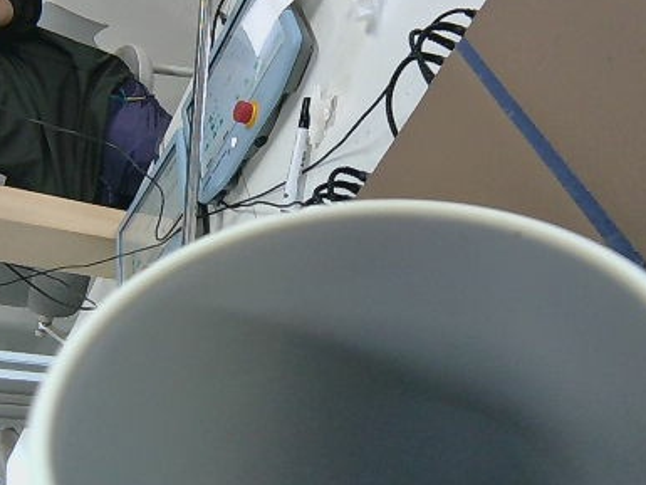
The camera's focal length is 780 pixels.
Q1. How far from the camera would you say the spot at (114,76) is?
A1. About 1.565 m

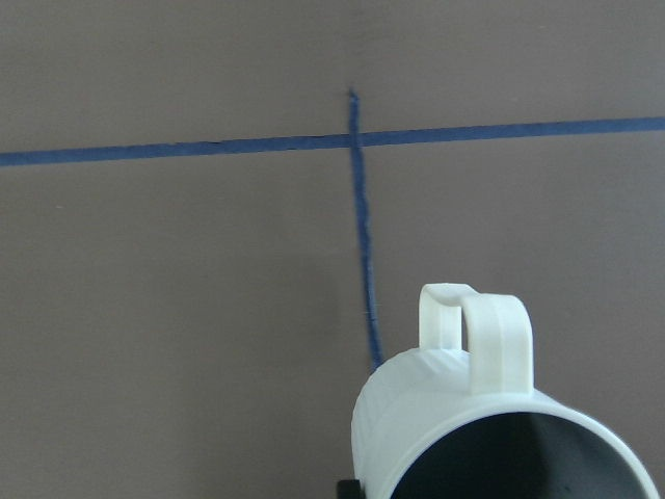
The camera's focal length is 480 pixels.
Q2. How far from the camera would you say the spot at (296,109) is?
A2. About 0.354 m

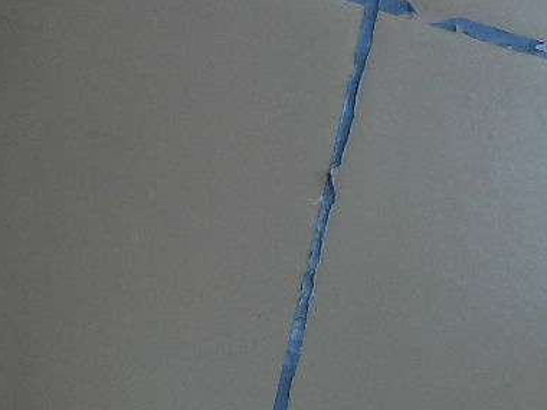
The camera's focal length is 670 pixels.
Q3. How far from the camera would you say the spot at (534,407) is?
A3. About 0.486 m

